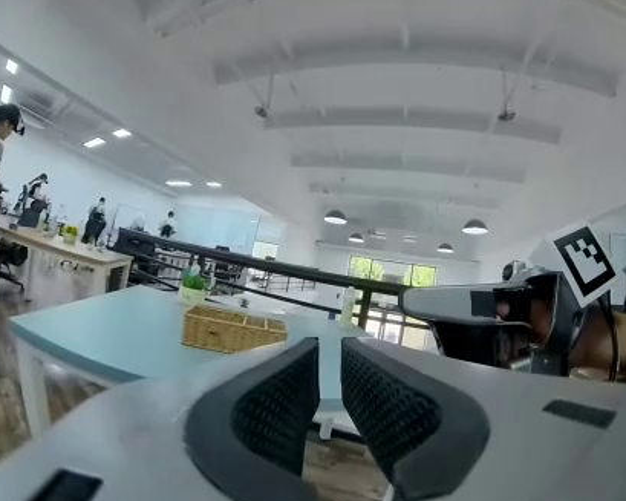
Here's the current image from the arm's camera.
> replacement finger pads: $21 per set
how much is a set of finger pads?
$21
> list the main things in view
gripper jaws, wicker basket, potted plant, tables, railing, black-and-white marker, pendant lamps, people, windows
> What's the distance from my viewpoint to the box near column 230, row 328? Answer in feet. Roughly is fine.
about 2 feet
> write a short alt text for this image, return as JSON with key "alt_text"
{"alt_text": "Gripper view of a bright open room with a wicker basket and potted plant on a light blue table"}
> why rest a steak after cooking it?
So it holds onto more of its juices when cut
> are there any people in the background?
Yes, on the left side
